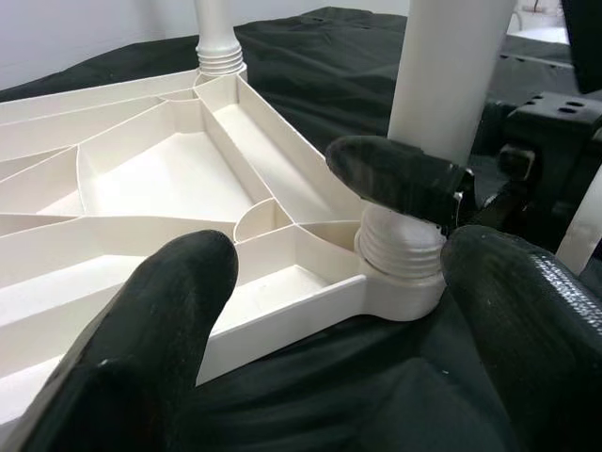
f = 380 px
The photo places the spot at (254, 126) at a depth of 365 millimetres.
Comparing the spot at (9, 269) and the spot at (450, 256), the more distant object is the spot at (9, 269).
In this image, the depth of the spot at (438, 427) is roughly 166 millimetres.
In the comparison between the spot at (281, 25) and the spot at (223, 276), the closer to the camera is the spot at (223, 276).
